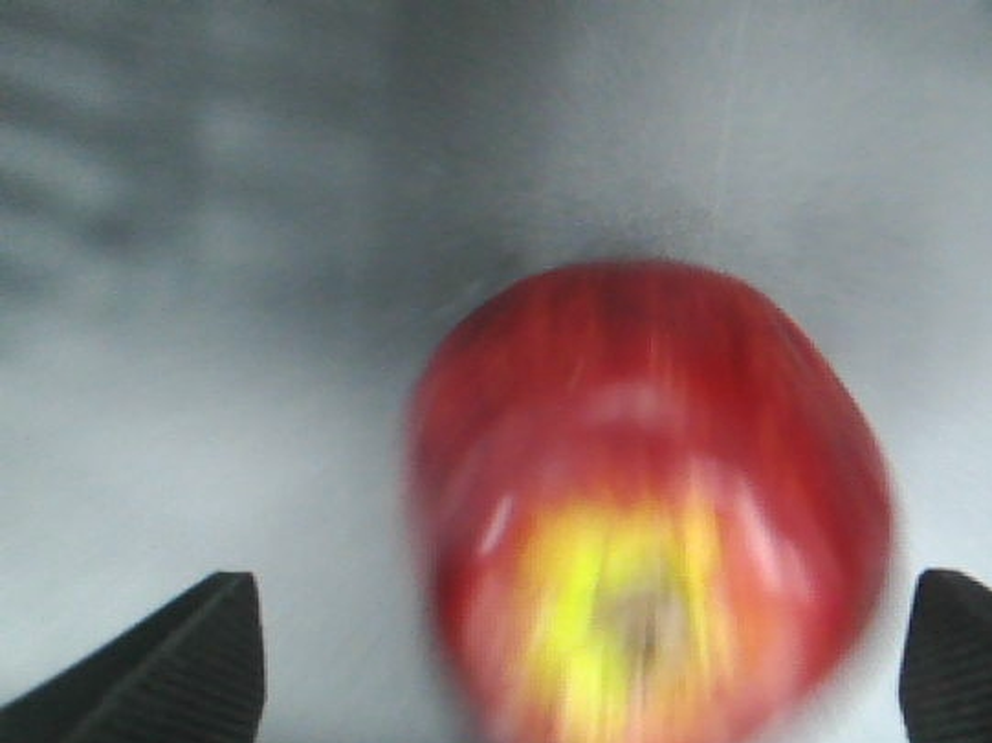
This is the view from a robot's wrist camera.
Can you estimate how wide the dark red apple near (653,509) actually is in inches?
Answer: About 2.9 inches.
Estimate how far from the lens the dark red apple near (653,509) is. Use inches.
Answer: About 4.7 inches.
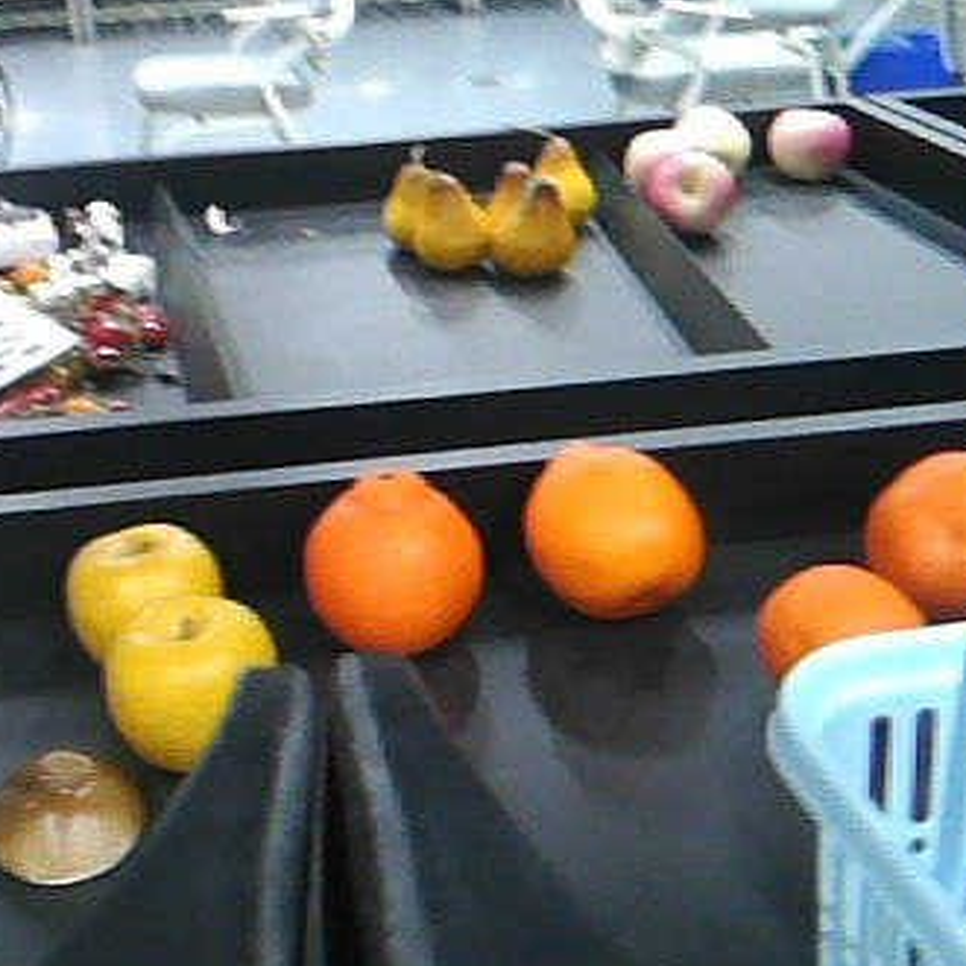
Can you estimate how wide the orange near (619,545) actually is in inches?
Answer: About 3.4 inches.
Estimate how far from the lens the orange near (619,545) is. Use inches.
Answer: About 29.2 inches.
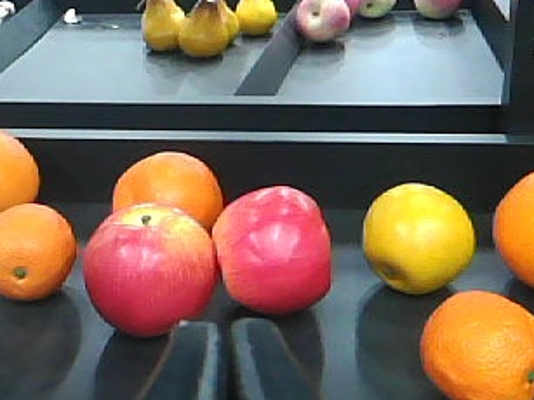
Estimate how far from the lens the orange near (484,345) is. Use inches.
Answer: About 19.6 inches.
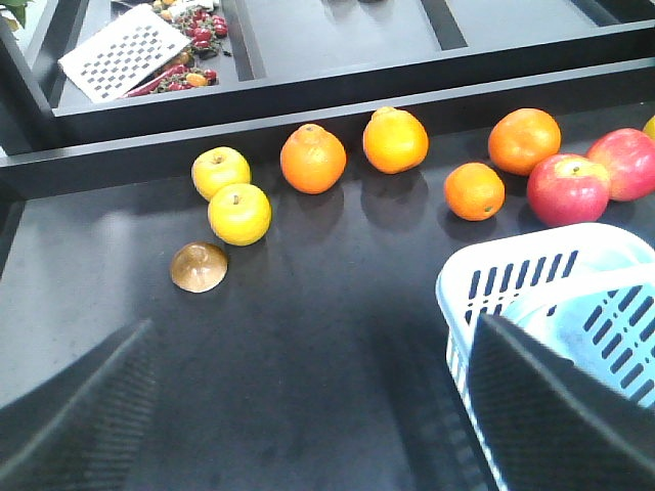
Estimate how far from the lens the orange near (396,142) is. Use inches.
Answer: About 27.1 inches.
